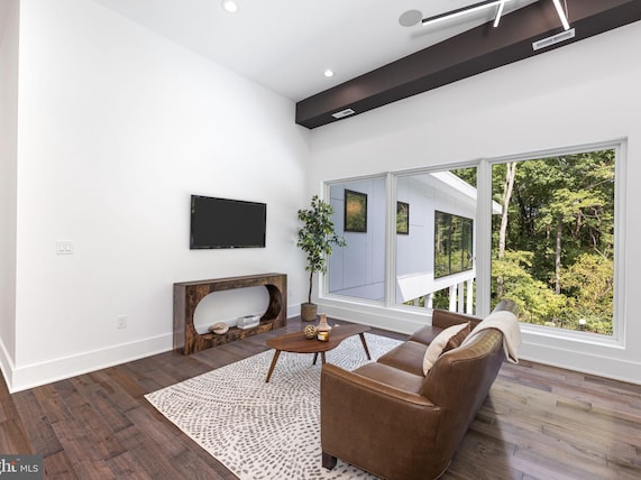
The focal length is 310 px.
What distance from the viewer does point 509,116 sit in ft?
11.3

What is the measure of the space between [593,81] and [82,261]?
5.21 meters

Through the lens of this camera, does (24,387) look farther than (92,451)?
Yes

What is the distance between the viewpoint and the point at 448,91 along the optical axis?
3865 millimetres

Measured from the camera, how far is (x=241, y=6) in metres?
3.02

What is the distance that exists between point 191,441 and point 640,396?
3540 millimetres

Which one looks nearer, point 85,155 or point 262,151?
point 85,155

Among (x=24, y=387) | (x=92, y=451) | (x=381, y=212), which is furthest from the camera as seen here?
(x=381, y=212)

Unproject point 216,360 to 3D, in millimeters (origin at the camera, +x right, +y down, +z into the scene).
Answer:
(-1085, 1259, 3234)

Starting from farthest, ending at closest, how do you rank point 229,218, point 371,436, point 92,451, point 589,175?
point 229,218, point 589,175, point 92,451, point 371,436

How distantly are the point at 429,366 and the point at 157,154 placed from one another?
340 centimetres

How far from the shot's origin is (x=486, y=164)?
3684 mm

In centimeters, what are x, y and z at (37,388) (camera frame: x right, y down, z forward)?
(-234, 123, 259)

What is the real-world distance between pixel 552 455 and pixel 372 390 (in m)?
1.31

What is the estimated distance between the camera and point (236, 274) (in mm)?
4274

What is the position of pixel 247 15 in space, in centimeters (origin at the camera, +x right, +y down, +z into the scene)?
(-74, -228, 314)

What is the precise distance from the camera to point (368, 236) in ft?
16.9

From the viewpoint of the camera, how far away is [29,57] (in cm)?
264

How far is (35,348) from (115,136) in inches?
81.1

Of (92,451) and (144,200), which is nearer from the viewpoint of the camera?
(92,451)

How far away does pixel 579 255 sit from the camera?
324 cm

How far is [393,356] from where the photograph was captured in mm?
2363

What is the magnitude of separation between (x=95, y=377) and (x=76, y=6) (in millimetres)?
3416
